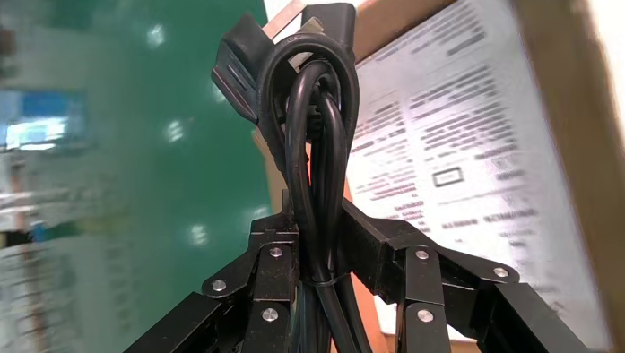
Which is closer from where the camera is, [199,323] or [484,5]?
[199,323]

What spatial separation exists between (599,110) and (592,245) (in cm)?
7.2

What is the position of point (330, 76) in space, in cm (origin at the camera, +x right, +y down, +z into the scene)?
(0.6, -3.5, 14.0)

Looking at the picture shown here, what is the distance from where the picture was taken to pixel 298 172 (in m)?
0.134

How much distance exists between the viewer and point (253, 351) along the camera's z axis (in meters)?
0.082

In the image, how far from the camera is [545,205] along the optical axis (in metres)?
0.231

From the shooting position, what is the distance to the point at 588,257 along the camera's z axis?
0.713 ft

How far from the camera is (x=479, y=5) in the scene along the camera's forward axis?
25.2 cm

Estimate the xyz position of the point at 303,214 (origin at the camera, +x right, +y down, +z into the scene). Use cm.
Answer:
(-0.3, 1.4, 13.7)

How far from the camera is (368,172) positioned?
1.060 feet

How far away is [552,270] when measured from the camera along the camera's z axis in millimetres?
229

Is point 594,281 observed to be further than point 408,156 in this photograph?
No

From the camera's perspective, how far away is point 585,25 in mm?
213

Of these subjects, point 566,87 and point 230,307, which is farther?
point 566,87

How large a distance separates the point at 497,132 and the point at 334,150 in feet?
0.511

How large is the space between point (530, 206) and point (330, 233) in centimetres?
15.4

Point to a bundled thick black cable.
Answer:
(312,145)

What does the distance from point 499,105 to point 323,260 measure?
171 millimetres
